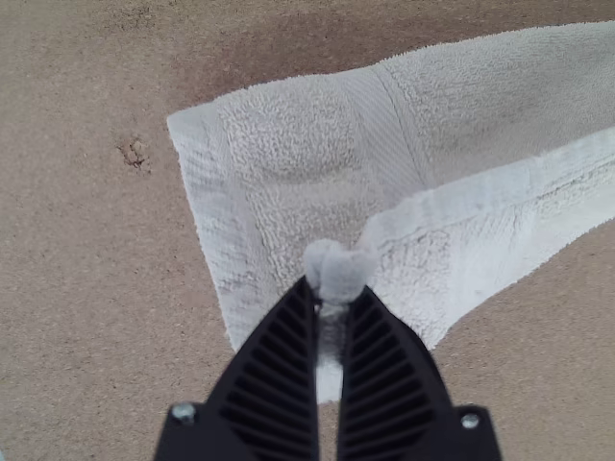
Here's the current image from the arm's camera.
Please verify whether the lens is less than 6 inches from the point at (91,177).
No.
Tell me how far into the scene the point at (514,442) sits, measured from the camera.
9.1 inches.
Give me the depth of the point at (120,50).
8.7 inches.
The point at (75,333) or the point at (268,375): which one is nearer the camera?
The point at (268,375).
The point at (135,274): more than 5 inches from the lens or not?
Yes.
For this image, is the point at (133,423) less than 3.8 inches away from the camera?
No.
Using depth, how far is the point at (514,442) from the point at (120,50)?
10.7 inches.
